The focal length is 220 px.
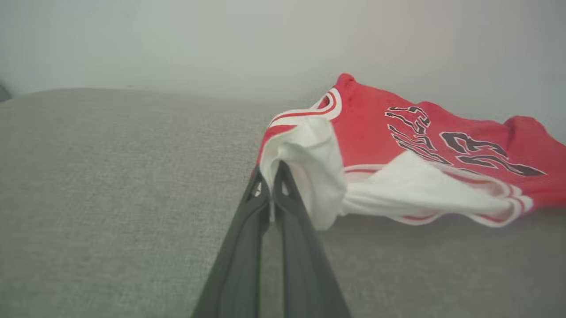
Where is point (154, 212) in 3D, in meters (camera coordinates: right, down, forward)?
(-0.090, 0.043, 0.152)

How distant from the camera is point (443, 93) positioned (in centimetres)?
43.8

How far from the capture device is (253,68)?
0.421 meters

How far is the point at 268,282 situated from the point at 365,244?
73 millimetres

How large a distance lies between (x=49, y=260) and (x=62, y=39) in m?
0.489

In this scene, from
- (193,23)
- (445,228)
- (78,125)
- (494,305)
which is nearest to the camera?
(494,305)

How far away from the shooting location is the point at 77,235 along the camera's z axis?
0.134 metres

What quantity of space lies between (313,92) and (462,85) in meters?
0.298

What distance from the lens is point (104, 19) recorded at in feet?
1.223

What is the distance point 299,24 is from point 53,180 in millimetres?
377

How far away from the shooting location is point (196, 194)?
0.550 ft

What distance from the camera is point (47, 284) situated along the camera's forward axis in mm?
111

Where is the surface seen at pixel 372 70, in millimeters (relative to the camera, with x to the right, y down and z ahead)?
(174, -155, 414)

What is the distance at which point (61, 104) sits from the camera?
0.790ft

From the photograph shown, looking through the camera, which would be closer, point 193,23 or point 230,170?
point 230,170

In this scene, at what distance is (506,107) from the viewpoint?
0.453 metres

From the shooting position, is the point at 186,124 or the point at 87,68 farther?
the point at 87,68

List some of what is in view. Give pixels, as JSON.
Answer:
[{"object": "garment", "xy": [398, 128]}]
